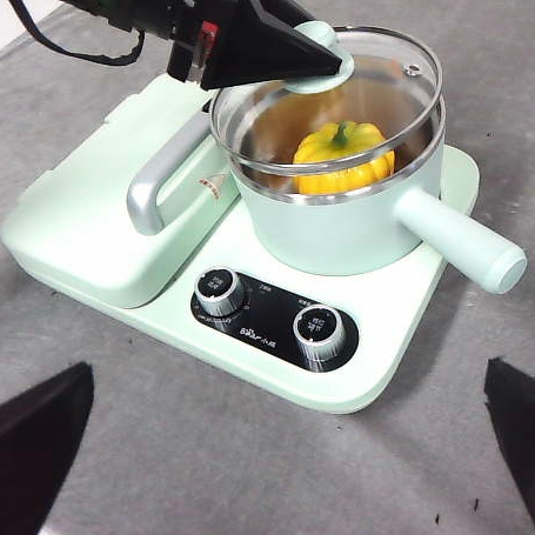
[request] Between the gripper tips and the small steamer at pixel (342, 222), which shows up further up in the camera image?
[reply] the small steamer at pixel (342, 222)
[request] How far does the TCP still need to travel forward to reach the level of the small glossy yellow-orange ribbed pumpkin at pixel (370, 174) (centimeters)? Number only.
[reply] 22.9
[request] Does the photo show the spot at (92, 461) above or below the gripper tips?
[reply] below
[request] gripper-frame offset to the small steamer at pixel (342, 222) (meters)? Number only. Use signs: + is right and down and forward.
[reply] 0.035, 0.036, 0.227
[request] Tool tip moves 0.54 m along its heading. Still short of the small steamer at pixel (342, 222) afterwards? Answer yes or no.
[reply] no
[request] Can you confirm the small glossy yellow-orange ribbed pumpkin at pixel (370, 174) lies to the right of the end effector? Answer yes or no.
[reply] yes
